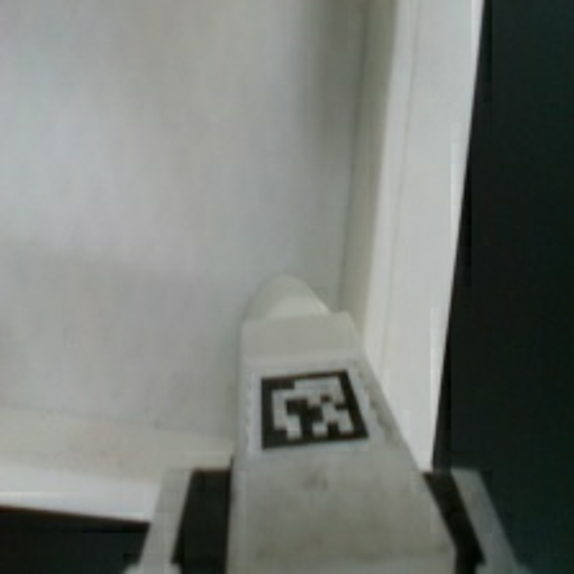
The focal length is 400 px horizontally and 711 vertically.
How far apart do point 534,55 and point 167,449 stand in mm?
157

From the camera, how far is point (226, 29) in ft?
0.43

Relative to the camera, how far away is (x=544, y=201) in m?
0.16

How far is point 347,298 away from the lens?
5.52 inches

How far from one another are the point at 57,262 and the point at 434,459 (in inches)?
5.62

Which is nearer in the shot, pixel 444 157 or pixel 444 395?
pixel 444 157

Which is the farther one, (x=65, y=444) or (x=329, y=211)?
(x=329, y=211)

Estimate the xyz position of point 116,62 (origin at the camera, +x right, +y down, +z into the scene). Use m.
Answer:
(-0.055, -0.039, 0.127)

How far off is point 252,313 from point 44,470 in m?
0.07

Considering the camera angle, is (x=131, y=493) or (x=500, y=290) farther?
(x=500, y=290)

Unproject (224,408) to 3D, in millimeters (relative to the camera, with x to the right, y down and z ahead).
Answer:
(-24, 25, 144)

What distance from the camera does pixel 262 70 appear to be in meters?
0.14

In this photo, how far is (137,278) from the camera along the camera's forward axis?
0.441 ft

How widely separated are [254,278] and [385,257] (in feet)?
0.15

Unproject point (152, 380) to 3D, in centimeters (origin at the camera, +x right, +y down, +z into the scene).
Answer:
(-4.7, 1.9, 13.8)

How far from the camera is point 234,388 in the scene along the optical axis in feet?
0.47

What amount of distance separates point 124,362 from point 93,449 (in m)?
0.02

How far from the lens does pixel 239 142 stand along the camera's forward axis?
137 mm

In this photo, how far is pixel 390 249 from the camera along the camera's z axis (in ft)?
0.40

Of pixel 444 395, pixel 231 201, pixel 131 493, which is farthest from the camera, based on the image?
pixel 444 395

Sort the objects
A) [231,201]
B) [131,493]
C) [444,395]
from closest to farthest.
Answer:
[131,493]
[231,201]
[444,395]

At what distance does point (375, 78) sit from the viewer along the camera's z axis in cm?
12.9

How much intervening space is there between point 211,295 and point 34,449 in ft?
0.19
